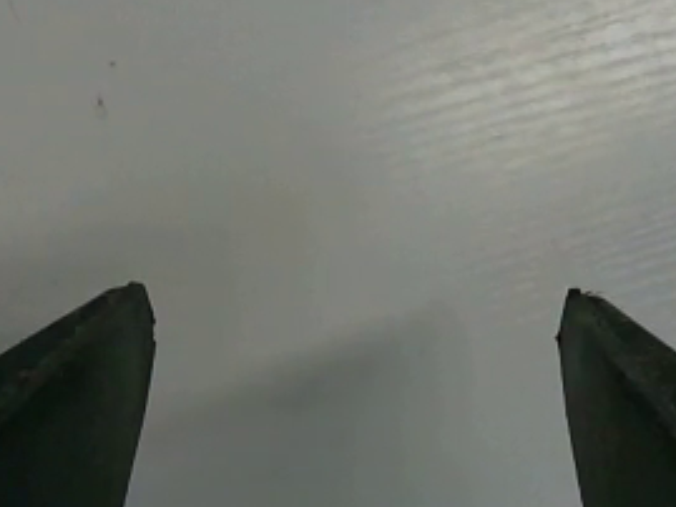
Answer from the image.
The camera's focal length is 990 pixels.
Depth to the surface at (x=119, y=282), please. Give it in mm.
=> 213 mm.
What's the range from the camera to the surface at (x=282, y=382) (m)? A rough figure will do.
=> 0.22 m.
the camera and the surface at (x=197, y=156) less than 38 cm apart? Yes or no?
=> Yes.
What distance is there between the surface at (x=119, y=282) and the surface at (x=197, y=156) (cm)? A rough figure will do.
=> 3 cm.
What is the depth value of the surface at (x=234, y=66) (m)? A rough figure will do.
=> 0.21 m.
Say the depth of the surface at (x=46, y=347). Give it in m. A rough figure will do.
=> 0.12 m.
